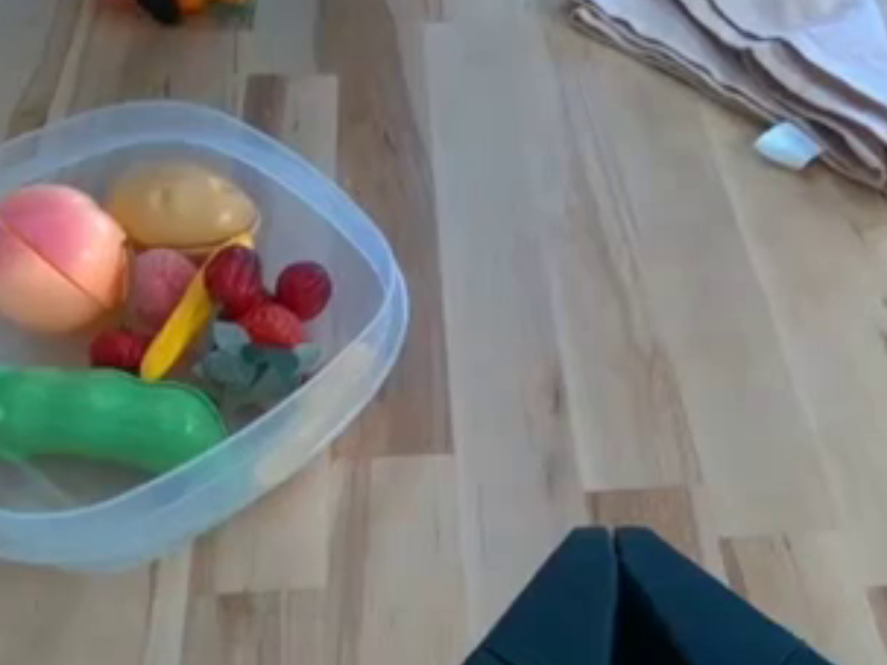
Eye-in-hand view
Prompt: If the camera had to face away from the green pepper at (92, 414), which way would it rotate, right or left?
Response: right

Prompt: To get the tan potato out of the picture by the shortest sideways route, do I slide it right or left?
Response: left

